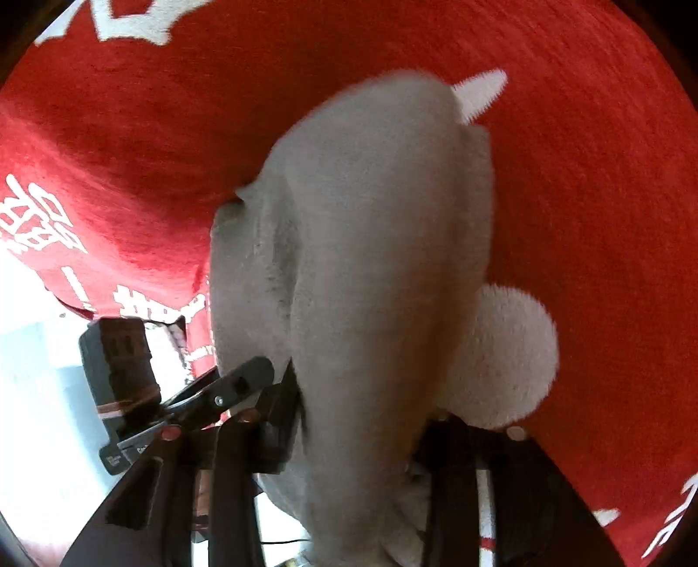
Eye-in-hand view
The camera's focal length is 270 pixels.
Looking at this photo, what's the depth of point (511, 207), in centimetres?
about 8 cm

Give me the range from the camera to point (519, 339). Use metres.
about 0.08 m

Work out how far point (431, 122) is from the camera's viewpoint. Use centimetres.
about 8 cm

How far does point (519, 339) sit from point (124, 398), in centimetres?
about 23 cm

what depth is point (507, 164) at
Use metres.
about 0.08 m

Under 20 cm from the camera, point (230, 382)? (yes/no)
yes

